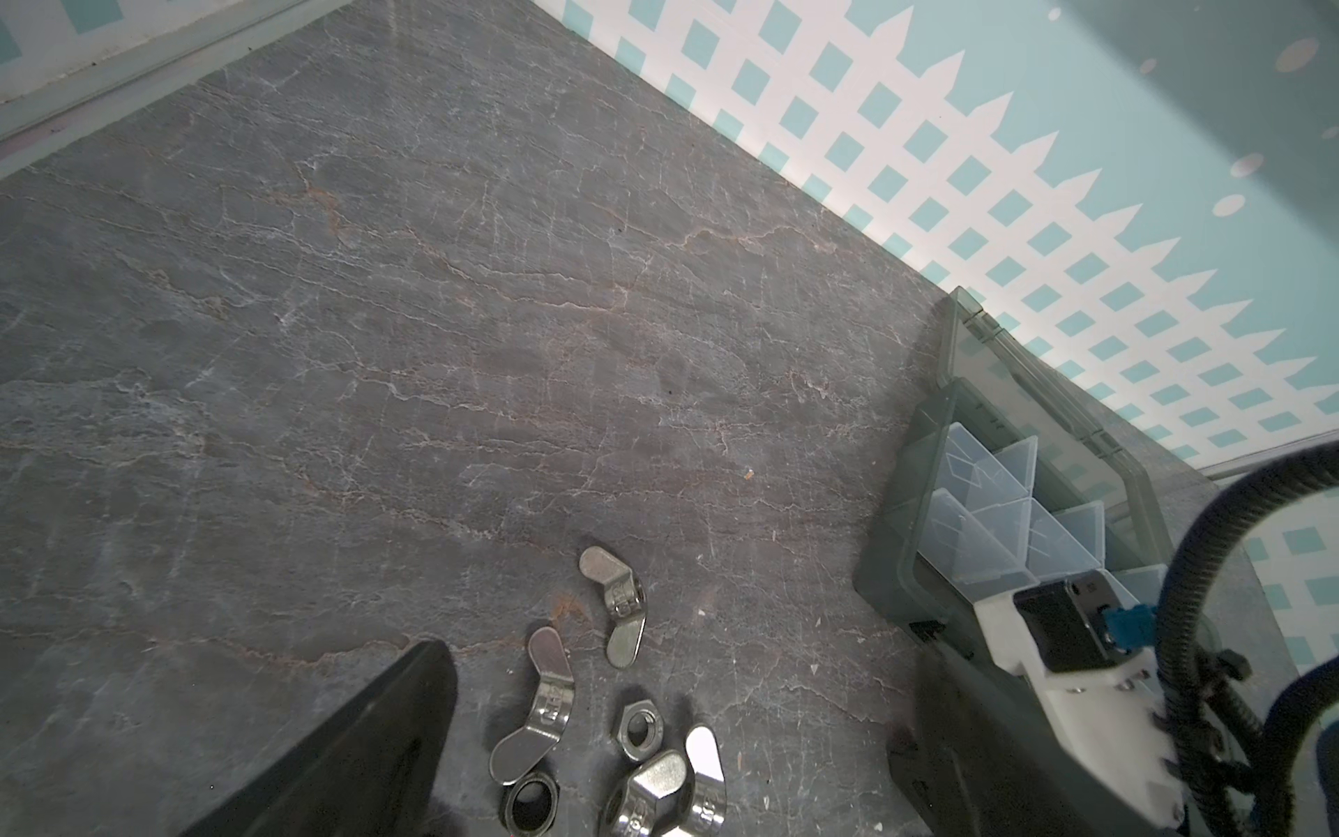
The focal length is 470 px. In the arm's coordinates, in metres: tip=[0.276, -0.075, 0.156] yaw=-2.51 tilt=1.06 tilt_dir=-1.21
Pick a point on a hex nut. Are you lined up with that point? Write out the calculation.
Hex nut: at (636, 730)
Going straight down, the gripper lands at: (538, 688)
Error right in the picture ≈ 0.050 m
Error up in the picture ≈ -0.016 m
Picture right, in the arm's axes = (cos(yaw), sin(yaw)) = (cos(-2.51), sin(-2.51)) = (-0.807, -0.590)
Picture up, in the arm's axes = (-sin(yaw), cos(yaw)) = (0.590, -0.807)
Move = error right * picture right + error up * picture up = 0.050 * (-0.807, -0.590) + (-0.016) * (0.590, -0.807) = (-0.050, -0.017) m
Goal = tip + move = (0.276, -0.075) + (-0.050, -0.017) = (0.226, -0.092) m
Distance to move = sqrt((-0.050)^2 + (-0.017)^2) = 0.053 m
Lined up (within 0.02 m)? 0.053 >= 0.02, so no
